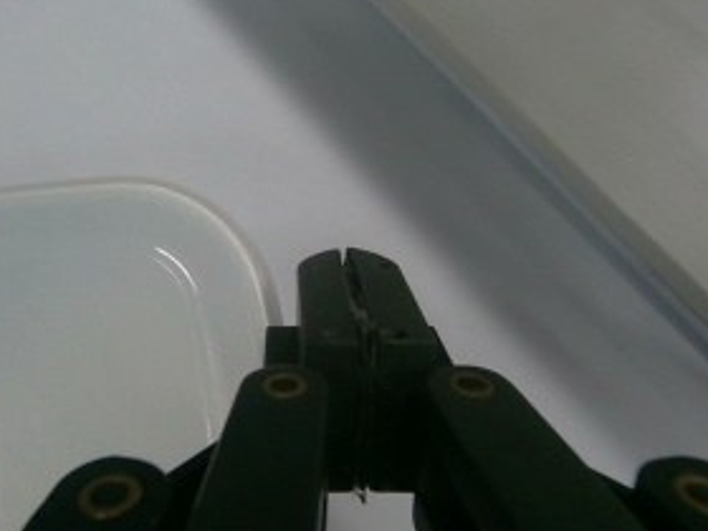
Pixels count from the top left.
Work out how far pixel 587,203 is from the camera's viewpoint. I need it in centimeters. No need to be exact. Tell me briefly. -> The distance between the lens and pixel 587,203 is 17 cm.
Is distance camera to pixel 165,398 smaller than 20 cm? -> yes
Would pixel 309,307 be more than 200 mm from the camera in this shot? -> no
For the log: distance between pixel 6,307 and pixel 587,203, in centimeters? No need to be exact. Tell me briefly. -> From pixel 6,307 to pixel 587,203 it is 18 cm.
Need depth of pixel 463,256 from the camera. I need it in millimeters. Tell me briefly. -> Looking through the camera, pixel 463,256 is about 170 mm away.
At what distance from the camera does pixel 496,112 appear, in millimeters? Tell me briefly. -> In this image, the depth of pixel 496,112 is roughly 177 mm.
